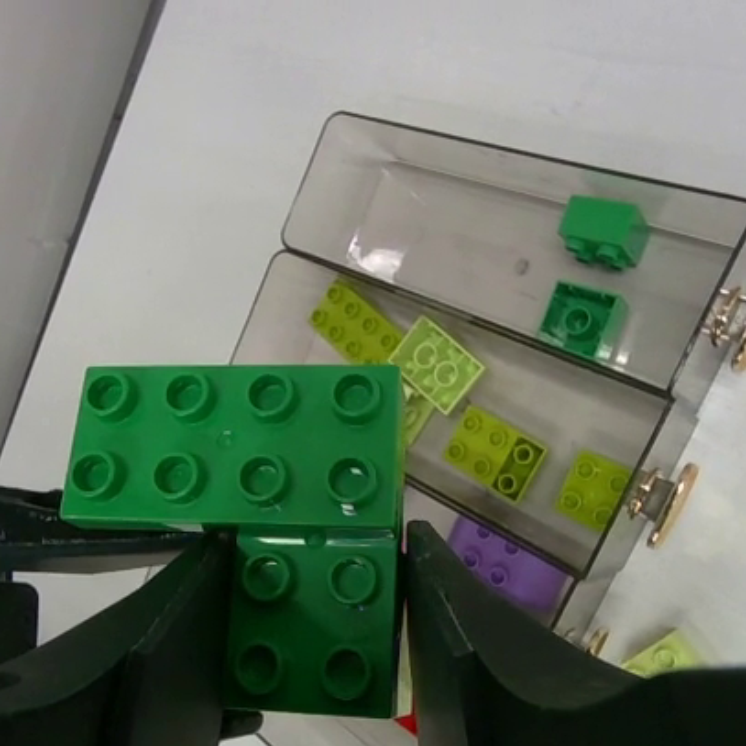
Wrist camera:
Q1. If this image were mirrored left-to-right, would the yellow-green lego at column 345, row 319 then be to the left or right of the purple rounded brick at column 512, row 569?
A) right
B) left
A1. A)

Q2. In the image, which direction should the purple rounded brick at column 512, row 569 be nudged to increase its distance from the yellow-green lego at column 345, row 319, left or right?
A) left
B) right
A2. B)

